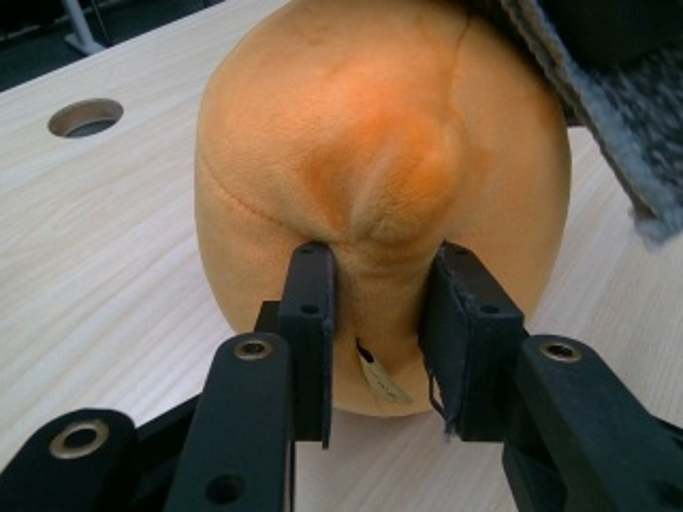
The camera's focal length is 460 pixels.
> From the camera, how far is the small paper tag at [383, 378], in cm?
10.0 centimeters.
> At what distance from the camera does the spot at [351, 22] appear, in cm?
8.9 centimeters.
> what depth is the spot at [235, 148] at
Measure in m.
0.089 meters.
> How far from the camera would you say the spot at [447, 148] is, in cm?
8.1 centimeters.
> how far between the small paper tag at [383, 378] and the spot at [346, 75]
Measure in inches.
2.4 inches.
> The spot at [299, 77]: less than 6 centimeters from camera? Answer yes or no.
No.
